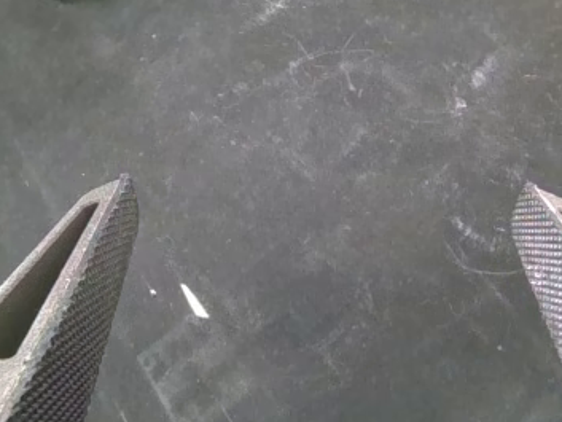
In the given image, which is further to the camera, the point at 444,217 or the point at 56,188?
the point at 56,188

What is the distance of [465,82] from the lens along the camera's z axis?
251 mm

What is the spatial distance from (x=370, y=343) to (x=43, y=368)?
173 mm

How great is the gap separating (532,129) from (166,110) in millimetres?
192

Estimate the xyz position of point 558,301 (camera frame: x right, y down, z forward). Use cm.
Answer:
(6.1, 2.0, 11.2)

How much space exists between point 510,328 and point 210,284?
0.466ft

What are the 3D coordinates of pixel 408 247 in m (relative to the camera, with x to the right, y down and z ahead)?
(0.059, 0.017, 0.240)

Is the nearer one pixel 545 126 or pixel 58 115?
pixel 545 126

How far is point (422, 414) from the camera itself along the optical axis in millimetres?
220

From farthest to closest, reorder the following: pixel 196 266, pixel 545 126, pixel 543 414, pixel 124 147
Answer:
pixel 124 147 → pixel 196 266 → pixel 545 126 → pixel 543 414

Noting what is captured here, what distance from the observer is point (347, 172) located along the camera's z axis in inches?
10.12

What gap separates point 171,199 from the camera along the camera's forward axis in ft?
0.927

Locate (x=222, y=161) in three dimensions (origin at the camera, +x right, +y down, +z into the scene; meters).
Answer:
(-0.031, -0.026, 0.279)

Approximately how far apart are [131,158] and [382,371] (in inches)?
7.04

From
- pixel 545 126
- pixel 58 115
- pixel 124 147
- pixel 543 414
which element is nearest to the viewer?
pixel 543 414

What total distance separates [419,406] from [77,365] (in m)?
0.169

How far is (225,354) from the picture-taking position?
25.3 cm

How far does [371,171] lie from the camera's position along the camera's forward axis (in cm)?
25.4

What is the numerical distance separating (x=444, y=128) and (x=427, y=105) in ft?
0.048

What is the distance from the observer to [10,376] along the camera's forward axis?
0.262 feet

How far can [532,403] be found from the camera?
209 millimetres

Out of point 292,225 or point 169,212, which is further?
point 169,212

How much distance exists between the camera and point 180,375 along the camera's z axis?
257 mm
